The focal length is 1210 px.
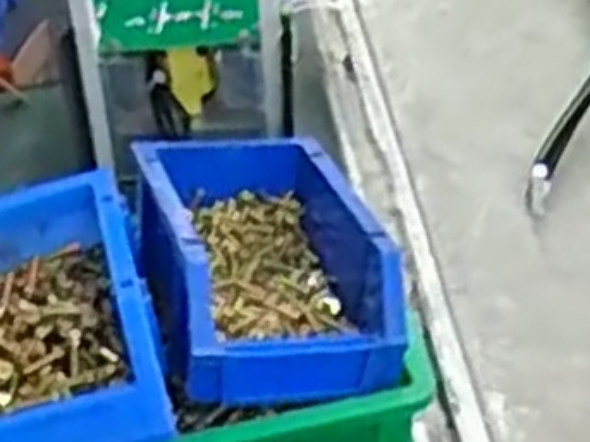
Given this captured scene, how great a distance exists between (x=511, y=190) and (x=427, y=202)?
57 mm

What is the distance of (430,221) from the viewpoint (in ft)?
2.586

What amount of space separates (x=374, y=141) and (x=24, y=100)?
26.3cm

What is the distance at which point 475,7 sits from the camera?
1.035 m

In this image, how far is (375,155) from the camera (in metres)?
0.862

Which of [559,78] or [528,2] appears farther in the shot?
[528,2]

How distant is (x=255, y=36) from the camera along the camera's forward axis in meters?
0.677

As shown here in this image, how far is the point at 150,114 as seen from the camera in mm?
701

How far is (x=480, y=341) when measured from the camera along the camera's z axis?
2.285ft

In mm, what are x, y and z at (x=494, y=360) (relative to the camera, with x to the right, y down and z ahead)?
(111, 78, 685)

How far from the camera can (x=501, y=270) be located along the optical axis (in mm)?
748

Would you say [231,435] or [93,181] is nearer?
[231,435]

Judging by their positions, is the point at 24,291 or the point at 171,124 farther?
the point at 171,124

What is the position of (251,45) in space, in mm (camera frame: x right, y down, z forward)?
(-24, -96, 677)

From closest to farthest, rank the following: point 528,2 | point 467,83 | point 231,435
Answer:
point 231,435 < point 467,83 < point 528,2

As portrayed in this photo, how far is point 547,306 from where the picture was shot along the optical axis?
0.720 meters

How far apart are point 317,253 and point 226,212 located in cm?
5.5

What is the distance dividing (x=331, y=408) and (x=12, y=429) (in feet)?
0.464

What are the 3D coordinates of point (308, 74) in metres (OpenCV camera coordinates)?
(0.010, -0.106, 0.901)

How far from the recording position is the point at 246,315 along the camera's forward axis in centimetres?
57.5

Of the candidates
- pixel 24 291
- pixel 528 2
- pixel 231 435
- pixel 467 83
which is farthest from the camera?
pixel 528 2

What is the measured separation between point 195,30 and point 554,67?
0.360 metres

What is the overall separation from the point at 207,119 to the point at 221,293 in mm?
154
